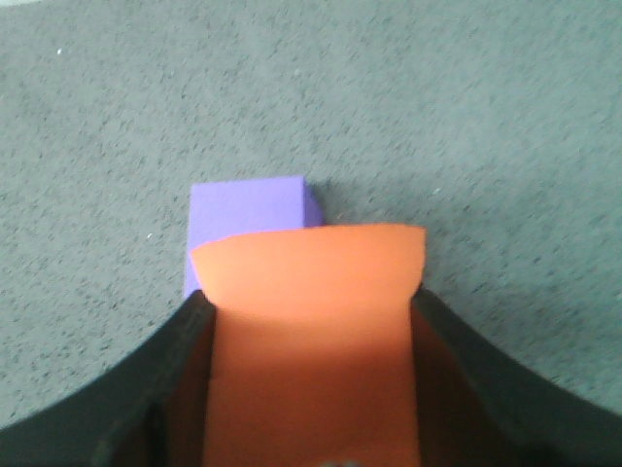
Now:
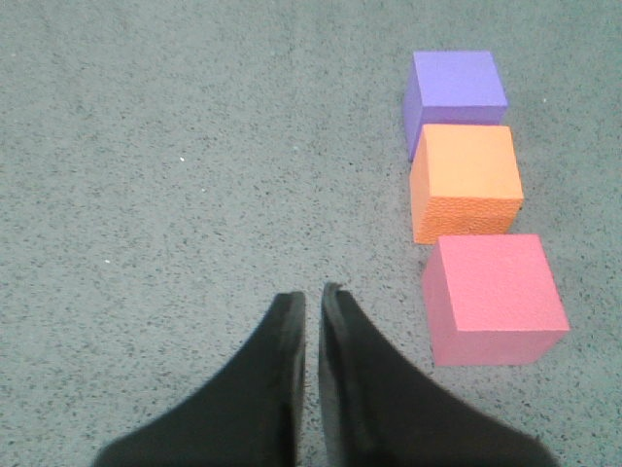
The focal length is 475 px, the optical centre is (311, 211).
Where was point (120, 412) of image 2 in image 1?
out of view
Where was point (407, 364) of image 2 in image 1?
on the gripper
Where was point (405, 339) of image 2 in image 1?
out of view
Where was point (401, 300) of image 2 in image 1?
out of view
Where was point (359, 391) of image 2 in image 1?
on the gripper
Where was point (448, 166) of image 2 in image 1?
hidden
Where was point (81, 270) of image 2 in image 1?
out of view
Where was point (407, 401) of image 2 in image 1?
on the gripper
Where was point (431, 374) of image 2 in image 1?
out of view
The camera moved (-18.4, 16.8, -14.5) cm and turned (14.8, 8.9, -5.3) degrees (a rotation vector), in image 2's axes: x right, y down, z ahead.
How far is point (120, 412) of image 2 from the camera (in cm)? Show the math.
Match in image 1: out of view, so can't triangulate
Estimated depth ≈ 28.6 cm
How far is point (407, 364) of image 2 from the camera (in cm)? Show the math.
Match in image 1: it moves with the camera, so can't triangulate
Estimated depth ≈ 8.2 cm
